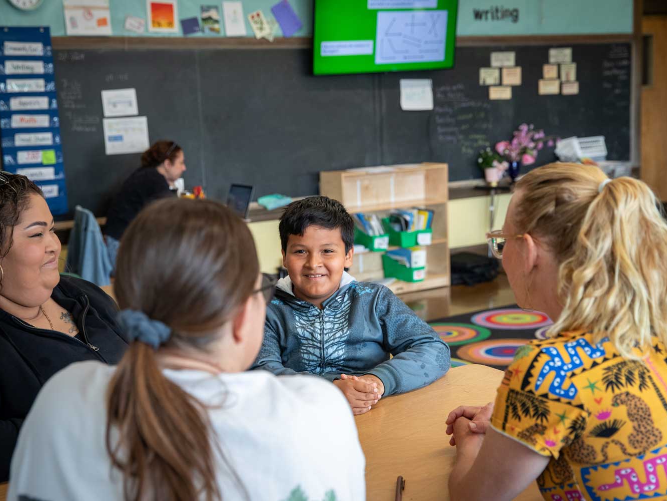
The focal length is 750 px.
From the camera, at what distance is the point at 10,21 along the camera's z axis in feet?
15.2

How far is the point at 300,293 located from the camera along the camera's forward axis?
6.61ft

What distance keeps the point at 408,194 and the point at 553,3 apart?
229 cm

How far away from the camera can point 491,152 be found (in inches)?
257

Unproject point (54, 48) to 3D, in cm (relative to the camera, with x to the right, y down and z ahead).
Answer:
(-177, -128, 475)

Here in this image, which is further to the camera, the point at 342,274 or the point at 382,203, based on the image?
the point at 382,203

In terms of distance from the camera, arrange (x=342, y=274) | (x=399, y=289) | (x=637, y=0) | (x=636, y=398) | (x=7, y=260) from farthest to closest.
(x=637, y=0) > (x=399, y=289) > (x=342, y=274) > (x=7, y=260) > (x=636, y=398)

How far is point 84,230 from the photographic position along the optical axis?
454 centimetres

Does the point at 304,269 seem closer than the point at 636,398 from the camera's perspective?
No

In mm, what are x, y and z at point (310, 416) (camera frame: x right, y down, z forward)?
(-28, 202, 920)

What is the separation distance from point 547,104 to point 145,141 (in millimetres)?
3674

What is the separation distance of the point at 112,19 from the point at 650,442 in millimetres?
4641

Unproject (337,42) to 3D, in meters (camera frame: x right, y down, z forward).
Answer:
(0.03, -1.56, 5.68)

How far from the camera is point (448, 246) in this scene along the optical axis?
19.6ft

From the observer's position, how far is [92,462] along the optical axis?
0.88 m

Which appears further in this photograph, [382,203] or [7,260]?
[382,203]

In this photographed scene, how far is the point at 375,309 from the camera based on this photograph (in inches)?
79.0

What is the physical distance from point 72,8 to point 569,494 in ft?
14.9

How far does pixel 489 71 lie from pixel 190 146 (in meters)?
2.74

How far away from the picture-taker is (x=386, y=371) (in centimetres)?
176

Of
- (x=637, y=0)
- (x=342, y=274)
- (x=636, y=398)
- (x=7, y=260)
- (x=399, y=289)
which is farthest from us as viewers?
(x=637, y=0)

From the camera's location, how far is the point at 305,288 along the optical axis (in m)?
1.98

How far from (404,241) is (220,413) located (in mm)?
4940
